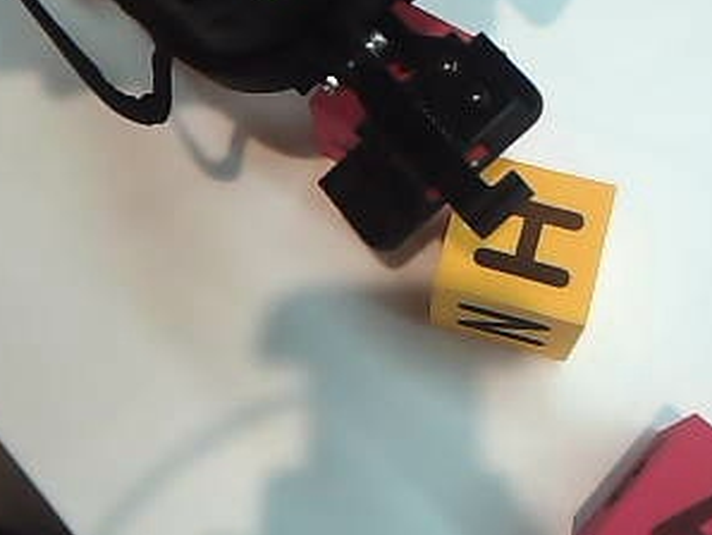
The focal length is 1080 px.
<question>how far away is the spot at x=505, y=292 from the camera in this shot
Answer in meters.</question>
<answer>The range from the camera to the spot at x=505, y=292 is 0.346 m.</answer>
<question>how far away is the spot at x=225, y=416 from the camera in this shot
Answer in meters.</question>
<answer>The range from the camera to the spot at x=225, y=416 is 0.394 m.</answer>
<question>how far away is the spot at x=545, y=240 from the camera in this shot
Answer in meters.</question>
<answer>The range from the camera to the spot at x=545, y=240 is 0.349 m.</answer>
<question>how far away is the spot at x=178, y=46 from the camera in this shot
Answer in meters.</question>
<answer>The range from the camera to the spot at x=178, y=46 is 0.257 m.</answer>
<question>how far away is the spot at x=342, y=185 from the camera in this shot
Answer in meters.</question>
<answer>The range from the camera to the spot at x=342, y=185 is 0.291 m.</answer>
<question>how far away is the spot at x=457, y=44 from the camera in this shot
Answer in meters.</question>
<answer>The range from the camera to the spot at x=457, y=44 is 0.272 m.</answer>
